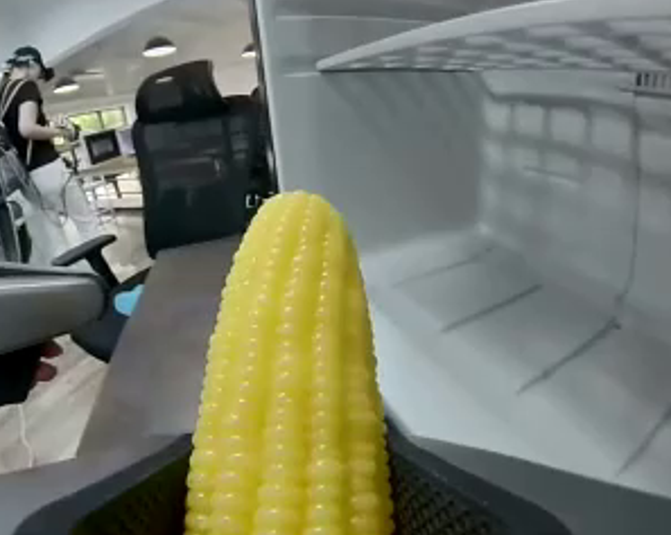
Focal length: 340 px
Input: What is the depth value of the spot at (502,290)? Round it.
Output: 26 centimeters or so.
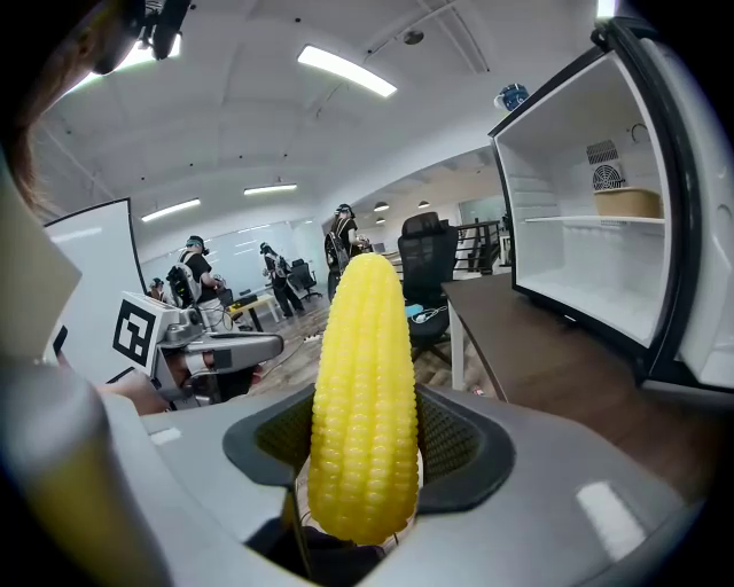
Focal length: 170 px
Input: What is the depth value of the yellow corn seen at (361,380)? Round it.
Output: 8 centimeters or so.
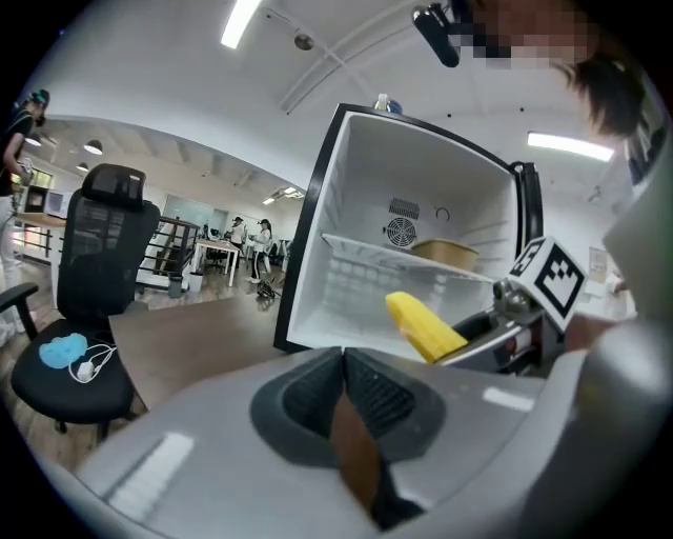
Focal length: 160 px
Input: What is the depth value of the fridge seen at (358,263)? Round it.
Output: 44 centimeters or so.
